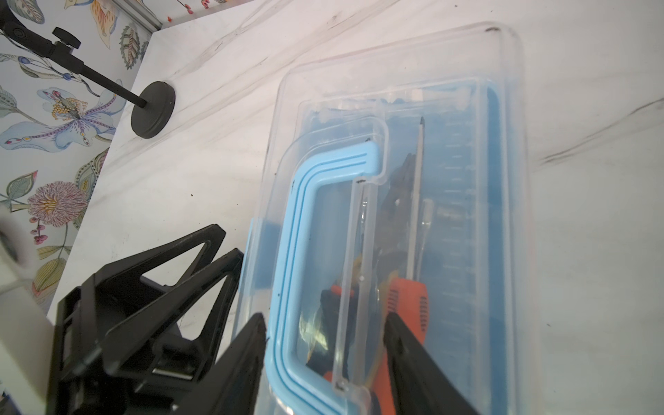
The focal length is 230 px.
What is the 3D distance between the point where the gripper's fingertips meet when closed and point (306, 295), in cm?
3.2

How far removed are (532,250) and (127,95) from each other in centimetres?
61.2

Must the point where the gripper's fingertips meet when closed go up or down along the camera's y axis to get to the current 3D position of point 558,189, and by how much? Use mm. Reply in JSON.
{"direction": "up", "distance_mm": 56}

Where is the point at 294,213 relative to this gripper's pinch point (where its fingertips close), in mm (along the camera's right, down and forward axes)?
(-16, -41, 43)

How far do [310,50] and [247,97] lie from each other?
11.8 cm

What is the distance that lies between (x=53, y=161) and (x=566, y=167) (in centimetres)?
82.2

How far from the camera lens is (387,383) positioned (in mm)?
110

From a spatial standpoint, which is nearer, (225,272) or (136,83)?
(225,272)

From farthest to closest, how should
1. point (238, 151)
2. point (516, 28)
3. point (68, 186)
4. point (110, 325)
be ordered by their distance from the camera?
1. point (68, 186)
2. point (238, 151)
3. point (516, 28)
4. point (110, 325)

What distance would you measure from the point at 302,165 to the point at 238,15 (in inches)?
17.43

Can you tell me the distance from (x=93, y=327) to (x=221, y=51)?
0.44 meters

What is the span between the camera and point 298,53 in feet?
1.13

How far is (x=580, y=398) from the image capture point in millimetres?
156

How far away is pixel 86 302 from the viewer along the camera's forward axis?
14.4 centimetres

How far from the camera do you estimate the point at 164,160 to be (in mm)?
421

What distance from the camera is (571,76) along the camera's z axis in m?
0.20

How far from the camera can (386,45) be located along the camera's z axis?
11.20 inches

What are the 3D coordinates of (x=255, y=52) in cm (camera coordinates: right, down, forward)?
(-11.3, -22.4, 38.7)

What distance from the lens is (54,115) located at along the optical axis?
0.48m

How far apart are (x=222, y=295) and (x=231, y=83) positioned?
0.35 metres

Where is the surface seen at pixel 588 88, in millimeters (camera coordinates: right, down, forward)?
(221, -84, 193)

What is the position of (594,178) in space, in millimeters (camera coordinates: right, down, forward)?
(209, -12, 179)

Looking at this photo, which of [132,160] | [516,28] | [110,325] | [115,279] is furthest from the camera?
[132,160]

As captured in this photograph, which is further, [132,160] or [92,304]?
[132,160]

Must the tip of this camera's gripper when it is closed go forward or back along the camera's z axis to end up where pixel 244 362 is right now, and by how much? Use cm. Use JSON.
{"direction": "back", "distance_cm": 2.2}

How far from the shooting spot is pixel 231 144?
357 mm

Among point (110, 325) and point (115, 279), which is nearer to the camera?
point (110, 325)
